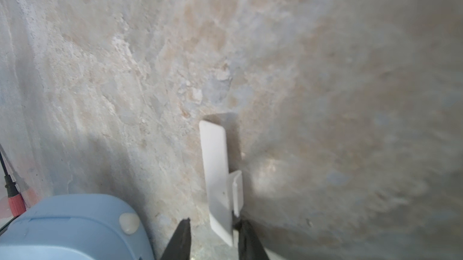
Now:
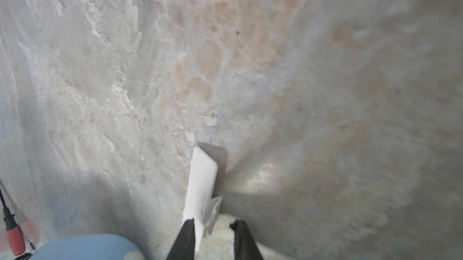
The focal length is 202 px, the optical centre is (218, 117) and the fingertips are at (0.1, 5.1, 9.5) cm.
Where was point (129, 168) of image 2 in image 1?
[129, 132]
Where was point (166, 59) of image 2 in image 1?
[175, 0]
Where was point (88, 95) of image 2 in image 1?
[87, 50]
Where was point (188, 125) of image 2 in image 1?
[195, 81]
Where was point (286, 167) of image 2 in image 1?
[308, 127]
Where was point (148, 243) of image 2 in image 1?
[147, 212]
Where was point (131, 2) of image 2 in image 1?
out of view
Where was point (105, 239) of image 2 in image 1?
[100, 199]
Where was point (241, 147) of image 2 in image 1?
[256, 104]
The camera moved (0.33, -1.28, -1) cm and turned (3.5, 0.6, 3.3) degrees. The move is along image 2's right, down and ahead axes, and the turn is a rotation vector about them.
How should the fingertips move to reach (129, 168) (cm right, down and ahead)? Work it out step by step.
Match in image 1: (129, 132)
Lens distortion: small, but non-square pixels can throw off triangulation
Depth by eye ~ 13.8 cm
Right of the camera ~ -6.0 cm
Down from the camera ~ 3.3 cm
From the fingertips = (right, down, depth) - fingertips = (-6.0, 3.3, 13.8) - (0.1, 5.1, 9.5) = (-6.1, -1.8, 4.3) cm
Between the fingers? no
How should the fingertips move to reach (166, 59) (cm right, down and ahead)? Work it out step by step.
Match in image 1: (175, 0)
Lens distortion: small, but non-square pixels can throw off triangulation
Depth by eye ~ 9.5 cm
Right of the camera = (x - centre x) * depth / focal length = (166 - 218) * 9.5 / 202 = -2.4 cm
Down from the camera = (y - centre y) * depth / focal length = (59 - 117) * 9.5 / 202 = -2.7 cm
From the fingertips = (right, down, depth) - fingertips = (-2.4, -2.7, 9.5) - (0.1, 5.1, 9.5) = (-2.5, -7.8, 0.0) cm
Between the fingers? no
